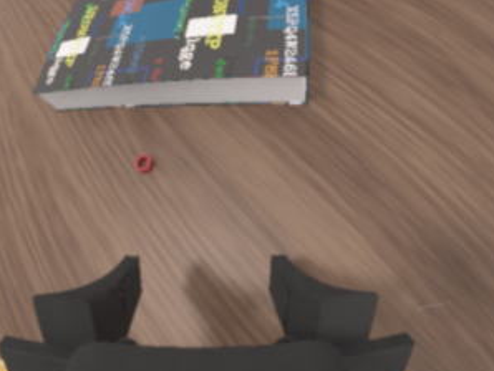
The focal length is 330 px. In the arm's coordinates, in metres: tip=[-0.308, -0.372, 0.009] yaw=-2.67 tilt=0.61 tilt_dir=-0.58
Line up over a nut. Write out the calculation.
Nut: pixel (140, 163)
Where the gripper would land if it went straight down: (224, 276)
Gap right in the picture ≈ -0.047 m
Gap up in the picture ≈ 0.062 m
Picture right, in the arm's axes = (cos(yaw), sin(yaw)) = (cos(-2.67), sin(-2.67)) = (-0.891, -0.454)
Picture up, in the arm's axes = (-sin(yaw), cos(yaw)) = (0.454, -0.891)
Move = gap right * picture right + gap up * picture up = -0.047 * (-0.891, -0.454) + 0.062 * (0.454, -0.891) = (0.070, -0.034) m
Goal = tip + move = (-0.308, -0.372) + (0.070, -0.034) = (-0.238, -0.406) m
Length of the move = sqrt(0.070^2 + (-0.034)^2) = 0.078 m
Lined up before moving (within 0.02 m)? 0.078 >= 0.02, so no
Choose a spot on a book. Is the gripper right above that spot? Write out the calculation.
Book: pixel (188, 32)
Where the gripper would land if it went straight down: (224, 276)
Gap right in the picture ≈ -0.010 m
Gap up in the picture ≈ 0.126 m
Picture right, in the arm's axes = (cos(yaw), sin(yaw)) = (cos(-2.67), sin(-2.67)) = (-0.891, -0.454)
Picture up, in the arm's axes = (-sin(yaw), cos(yaw)) = (0.454, -0.891)
Move = gap right * picture right + gap up * picture up = -0.010 * (-0.891, -0.454) + 0.126 * (0.454, -0.891) = (0.066, -0.108) m
Goal = tip + move = (-0.308, -0.372) + (0.066, -0.108) = (-0.242, -0.480) m
Length of the move = sqrt(0.066^2 + (-0.108)^2) = 0.127 m
Lined up (within 0.02 m)? 0.127 >= 0.02, so no
